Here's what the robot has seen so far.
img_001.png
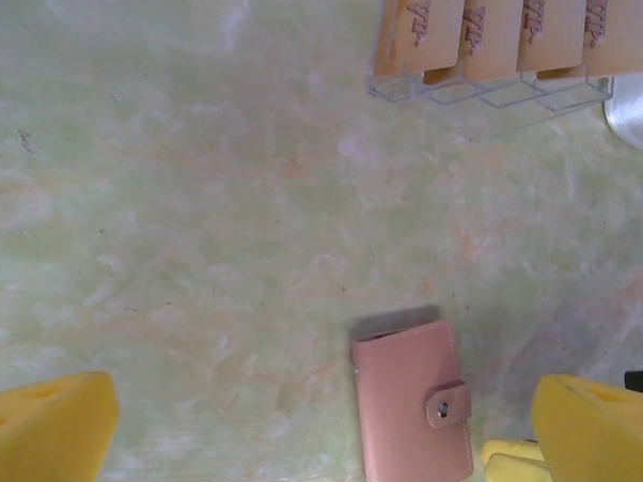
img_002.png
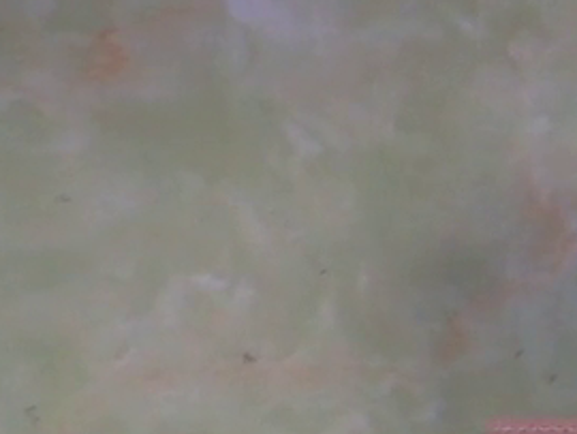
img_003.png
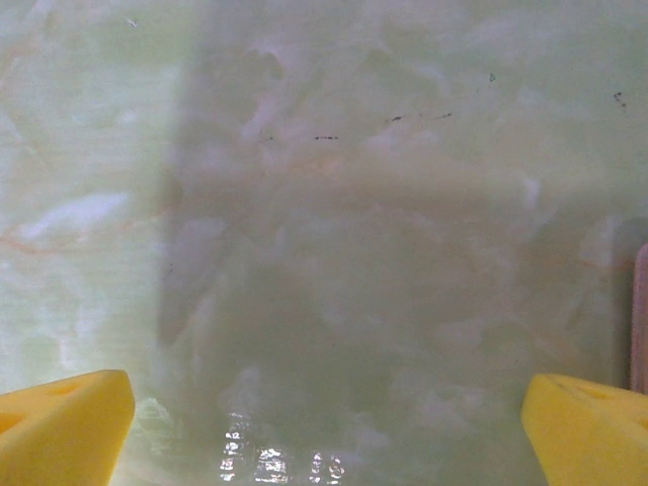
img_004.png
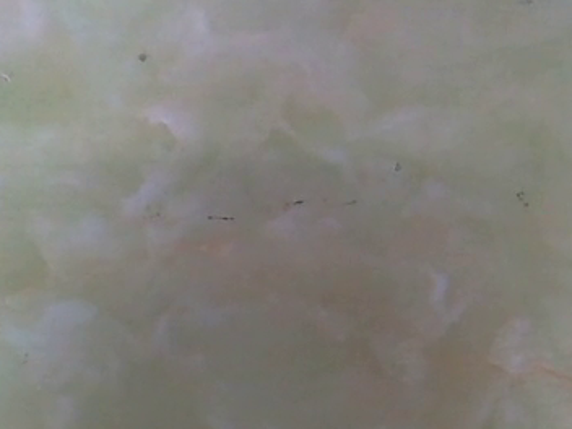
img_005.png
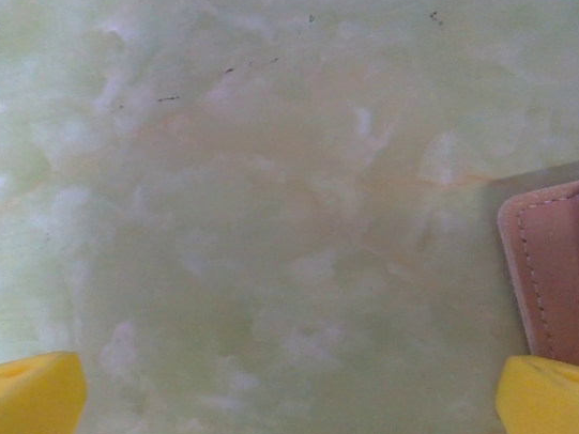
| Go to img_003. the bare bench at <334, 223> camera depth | 4 inches. |
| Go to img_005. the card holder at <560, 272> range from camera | 4 inches. |
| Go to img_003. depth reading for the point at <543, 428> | 3 inches. |
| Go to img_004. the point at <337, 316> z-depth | 5 inches. |
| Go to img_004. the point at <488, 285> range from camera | 6 inches. |
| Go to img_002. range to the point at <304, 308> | 9 inches. |
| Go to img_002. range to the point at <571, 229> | 10 inches. |
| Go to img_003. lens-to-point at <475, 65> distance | 4 inches. |
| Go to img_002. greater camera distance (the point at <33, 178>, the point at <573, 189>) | The point at <573, 189>. |
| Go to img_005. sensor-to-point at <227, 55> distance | 4 inches. |
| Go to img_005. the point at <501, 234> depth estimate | 4 inches. |
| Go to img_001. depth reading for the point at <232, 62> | 9 inches. |
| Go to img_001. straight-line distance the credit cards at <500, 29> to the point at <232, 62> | 6 inches. |
